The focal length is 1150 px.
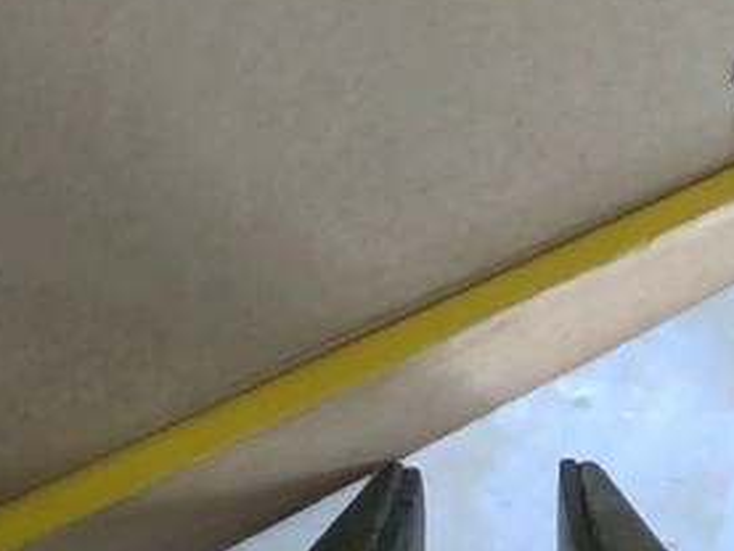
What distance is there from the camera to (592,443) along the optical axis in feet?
0.647

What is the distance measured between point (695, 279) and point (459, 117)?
0.174 feet

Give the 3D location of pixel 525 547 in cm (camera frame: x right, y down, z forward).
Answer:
(2.8, 4.8, 19.9)

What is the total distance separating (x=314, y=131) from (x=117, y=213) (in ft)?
0.082

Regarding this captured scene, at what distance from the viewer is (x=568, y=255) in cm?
16.6

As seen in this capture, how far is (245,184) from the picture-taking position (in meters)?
0.138

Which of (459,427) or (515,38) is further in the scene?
(459,427)

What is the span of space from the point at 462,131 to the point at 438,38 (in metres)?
0.013

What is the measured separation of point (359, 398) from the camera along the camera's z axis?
0.153m

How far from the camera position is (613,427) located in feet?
0.650

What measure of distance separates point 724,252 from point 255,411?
7.9 cm

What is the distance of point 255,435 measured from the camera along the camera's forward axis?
147 mm

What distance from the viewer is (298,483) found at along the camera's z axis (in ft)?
0.504

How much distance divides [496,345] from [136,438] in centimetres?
5.1

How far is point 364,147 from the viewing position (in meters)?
0.144

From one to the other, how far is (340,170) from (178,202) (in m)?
0.021

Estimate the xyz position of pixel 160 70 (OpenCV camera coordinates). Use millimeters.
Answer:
(-22, -22, 128)

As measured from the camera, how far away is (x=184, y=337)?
143 millimetres

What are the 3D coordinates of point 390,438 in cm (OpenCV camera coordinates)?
(0.4, 2.3, 16.0)

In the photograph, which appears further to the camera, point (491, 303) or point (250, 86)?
point (491, 303)

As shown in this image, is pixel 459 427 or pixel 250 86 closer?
pixel 250 86
